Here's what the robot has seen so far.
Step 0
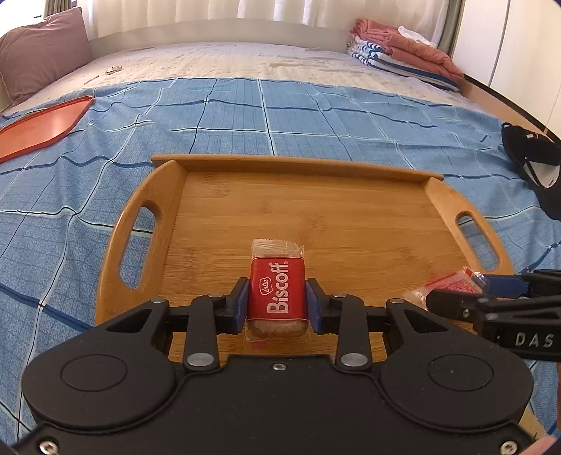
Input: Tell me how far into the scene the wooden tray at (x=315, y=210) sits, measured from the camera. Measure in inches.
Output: 10.1 inches.
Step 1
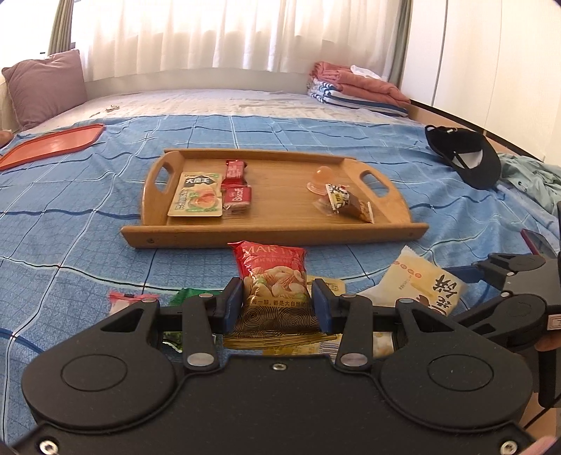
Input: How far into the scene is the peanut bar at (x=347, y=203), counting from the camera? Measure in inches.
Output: 13.4 inches.
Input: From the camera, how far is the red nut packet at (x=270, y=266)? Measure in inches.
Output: 6.3 inches.
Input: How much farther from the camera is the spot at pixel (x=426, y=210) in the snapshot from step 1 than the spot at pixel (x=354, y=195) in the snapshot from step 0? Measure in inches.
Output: 4.7 inches.
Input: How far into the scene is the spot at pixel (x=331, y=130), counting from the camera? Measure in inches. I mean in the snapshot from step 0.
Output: 16.3 inches.
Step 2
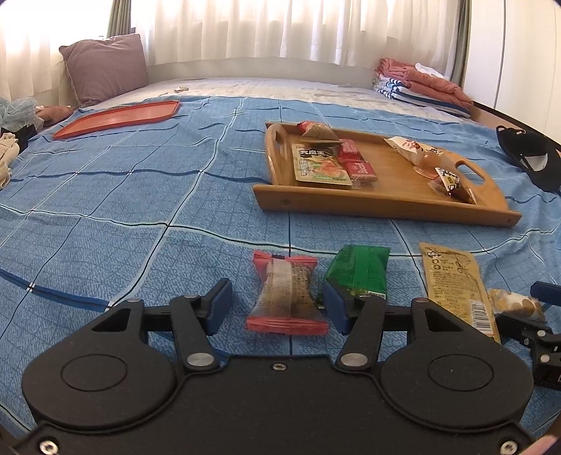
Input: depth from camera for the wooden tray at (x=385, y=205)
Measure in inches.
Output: 10.0 inches.
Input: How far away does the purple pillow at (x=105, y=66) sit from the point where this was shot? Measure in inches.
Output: 37.9 inches.
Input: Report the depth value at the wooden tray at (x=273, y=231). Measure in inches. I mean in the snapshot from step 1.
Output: 10.8 inches.
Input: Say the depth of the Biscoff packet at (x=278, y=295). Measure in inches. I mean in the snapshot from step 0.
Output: 5.5 inches.
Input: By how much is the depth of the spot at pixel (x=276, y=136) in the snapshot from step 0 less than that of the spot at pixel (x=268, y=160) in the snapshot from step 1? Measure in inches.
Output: 4.4 inches.
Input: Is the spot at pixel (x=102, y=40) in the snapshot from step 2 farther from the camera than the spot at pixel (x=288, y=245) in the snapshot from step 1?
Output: Yep.
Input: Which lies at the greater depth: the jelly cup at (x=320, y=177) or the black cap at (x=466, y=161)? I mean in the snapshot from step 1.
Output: The black cap.
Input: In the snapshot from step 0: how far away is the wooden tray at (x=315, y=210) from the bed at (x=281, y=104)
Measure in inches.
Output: 12.1 inches.
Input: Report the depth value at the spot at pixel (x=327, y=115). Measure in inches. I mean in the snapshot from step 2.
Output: 26.2 inches.
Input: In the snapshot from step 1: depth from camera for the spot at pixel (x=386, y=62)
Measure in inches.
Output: 62.3 inches.
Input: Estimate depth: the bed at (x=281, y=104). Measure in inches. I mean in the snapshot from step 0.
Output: 18.7 inches.
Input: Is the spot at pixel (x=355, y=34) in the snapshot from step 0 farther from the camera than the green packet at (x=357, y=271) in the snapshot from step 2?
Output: Yep.
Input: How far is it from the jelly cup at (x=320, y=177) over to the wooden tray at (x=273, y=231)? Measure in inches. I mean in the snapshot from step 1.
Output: 6.2 inches.
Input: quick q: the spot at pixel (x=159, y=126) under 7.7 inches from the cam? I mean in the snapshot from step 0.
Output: Nope.
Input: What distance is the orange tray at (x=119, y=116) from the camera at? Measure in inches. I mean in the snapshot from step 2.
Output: 23.5 inches.
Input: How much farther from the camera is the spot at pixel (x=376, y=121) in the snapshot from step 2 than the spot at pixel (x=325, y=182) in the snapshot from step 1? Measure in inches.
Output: 10.2 inches.
